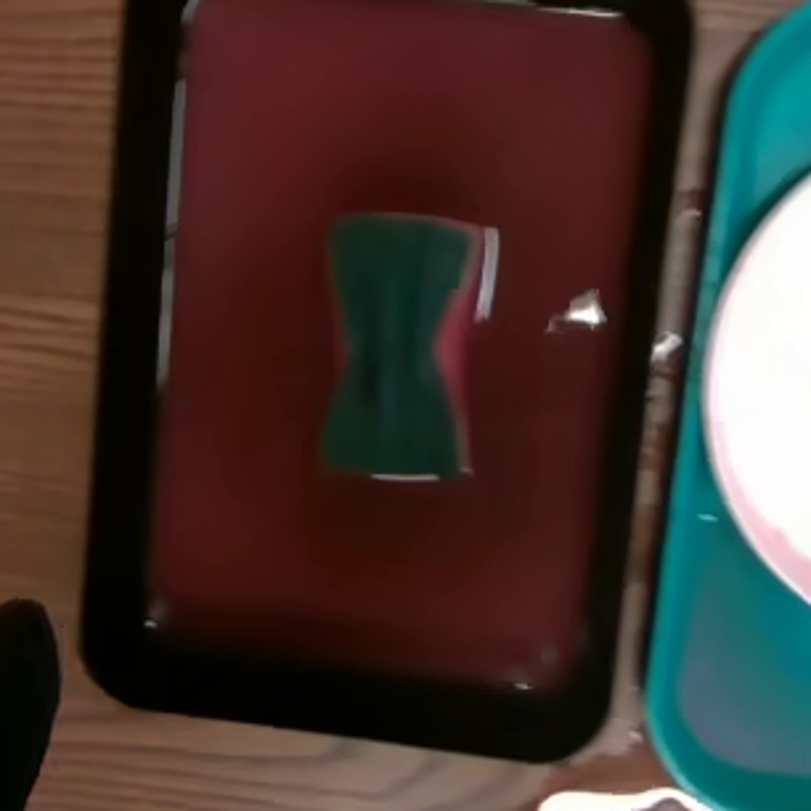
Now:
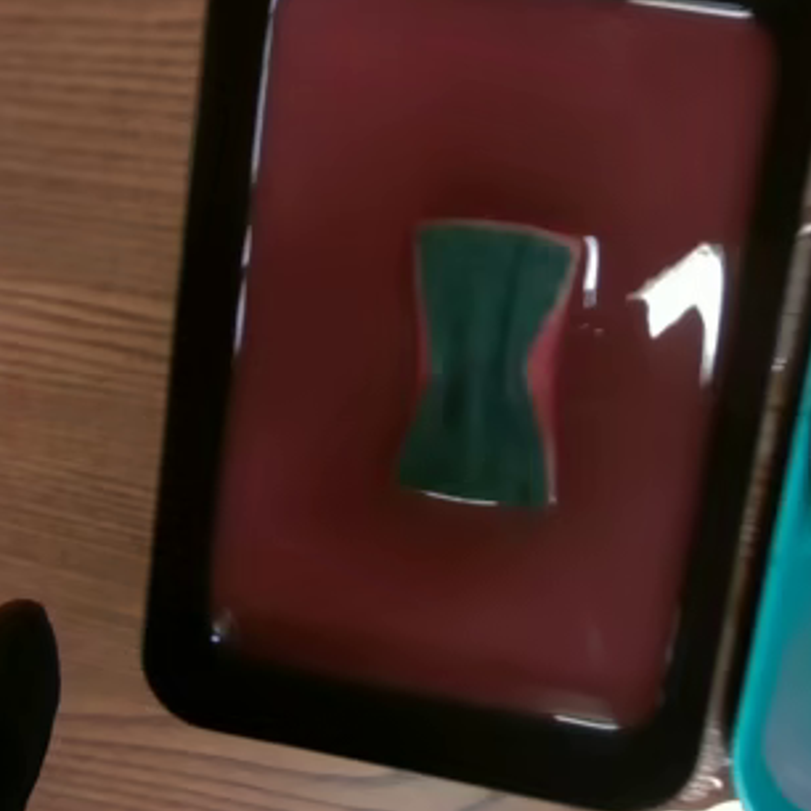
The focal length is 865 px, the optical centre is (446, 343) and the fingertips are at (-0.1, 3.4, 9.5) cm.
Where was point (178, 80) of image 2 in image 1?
[99, 93]
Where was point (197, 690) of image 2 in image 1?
[140, 678]
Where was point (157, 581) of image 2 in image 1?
[92, 576]
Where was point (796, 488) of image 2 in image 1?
[690, 448]
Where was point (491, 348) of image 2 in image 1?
[402, 330]
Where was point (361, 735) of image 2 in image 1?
[301, 709]
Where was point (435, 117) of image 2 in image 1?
[343, 120]
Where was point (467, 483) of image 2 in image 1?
[386, 458]
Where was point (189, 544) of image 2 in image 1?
[123, 535]
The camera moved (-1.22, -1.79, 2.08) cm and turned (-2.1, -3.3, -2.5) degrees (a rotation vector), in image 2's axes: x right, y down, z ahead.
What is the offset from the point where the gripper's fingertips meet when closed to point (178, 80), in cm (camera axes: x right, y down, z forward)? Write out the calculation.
In image 1: (99, 93)
Lens distortion: small
With the camera's turn undone = (99, 93) rotated by (2.1, 3.3, 2.5) degrees = (164, 50)
Shift in y = 50 - 80 = -30 px
Pixels from centre = 50 - 343 = -293 px
Depth = (focal length * move down - pixels from centre * move ahead) / shift = (865 * (-1.79) - (-293) * 2.08) / (-30) = (-1548.35 - (-609.44)) / (-30) = -938.91 / (-30) = 31.3 cm
Right of the camera = (x - centre x) * depth / focal length = (178 - 446) * 31.3 / 865 = -9.7 cm
Down from the camera = (y - centre y) * depth / focal length = (80 - 343) * 31.3 / 865 = -9.5 cm
From the fingertips = (right, down, depth) - fingertips = (-9.7, -9.5, 31.3) - (-0.1, 3.4, 9.5) = (-9.6, -12.9, 21.8) cm
Between the fingers? no
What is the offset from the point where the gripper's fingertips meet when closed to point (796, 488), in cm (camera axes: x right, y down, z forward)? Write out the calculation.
In image 1: (690, 448)
Lens distortion: small
With the camera's turn undone = (690, 448) rotated by (2.1, 3.3, 2.5) degrees = (739, 429)
Shift in y = 429 - 488 = -59 px
Pixels from centre = 429 - 343 = 86 px
Depth = (focal length * move down - pixels from centre * move ahead) / shift = (865 * (-1.79) - 86 * 2.08) / (-59) = (-1548.35 - 178.88) / (-59) = -1727.23 / (-59) = 29.3 cm
Right of the camera = (x - centre x) * depth / focal length = (796 - 446) * 29.3 / 865 = 11.9 cm
Down from the camera = (y - centre y) * depth / focal length = (488 - 343) * 29.3 / 865 = 4.9 cm
From the fingertips = (right, down, depth) - fingertips = (11.9, 4.9, 29.3) - (-0.1, 3.4, 9.5) = (12.0, 1.5, 19.8) cm
Between the fingers? no
